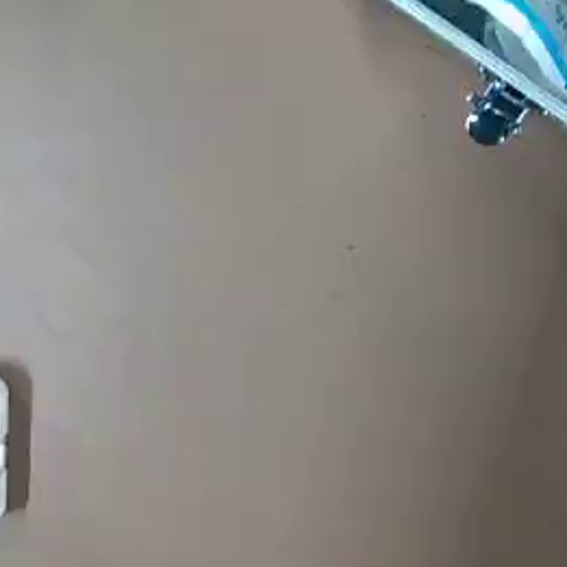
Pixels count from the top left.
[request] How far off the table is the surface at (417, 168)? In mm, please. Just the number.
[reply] 0
